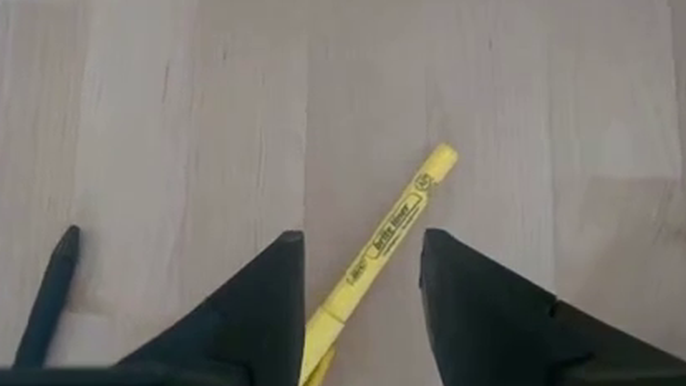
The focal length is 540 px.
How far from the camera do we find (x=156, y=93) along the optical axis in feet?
0.69

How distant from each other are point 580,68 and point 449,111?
0.05 metres

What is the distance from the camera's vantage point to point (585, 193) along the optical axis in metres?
0.20

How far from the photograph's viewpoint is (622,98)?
20.6 centimetres

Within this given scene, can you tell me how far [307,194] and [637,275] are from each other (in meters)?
0.12

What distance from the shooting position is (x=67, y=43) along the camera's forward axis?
21.6 cm

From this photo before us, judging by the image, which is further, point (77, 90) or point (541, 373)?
point (77, 90)

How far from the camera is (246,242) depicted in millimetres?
204

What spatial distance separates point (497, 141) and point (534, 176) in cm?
1.8

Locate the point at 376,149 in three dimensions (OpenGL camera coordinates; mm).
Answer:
(13, 17, -206)

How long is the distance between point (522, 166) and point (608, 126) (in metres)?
0.04

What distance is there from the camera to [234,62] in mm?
212

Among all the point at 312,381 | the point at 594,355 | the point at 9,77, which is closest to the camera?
the point at 594,355

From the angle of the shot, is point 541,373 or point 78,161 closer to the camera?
point 541,373

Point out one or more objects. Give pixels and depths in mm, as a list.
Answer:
- yellow pen [385, 247]: 197 mm

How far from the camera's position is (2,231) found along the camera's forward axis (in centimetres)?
20.8

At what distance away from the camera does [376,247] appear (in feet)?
0.65

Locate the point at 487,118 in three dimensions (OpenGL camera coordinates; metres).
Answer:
(0.055, 0.028, -0.206)
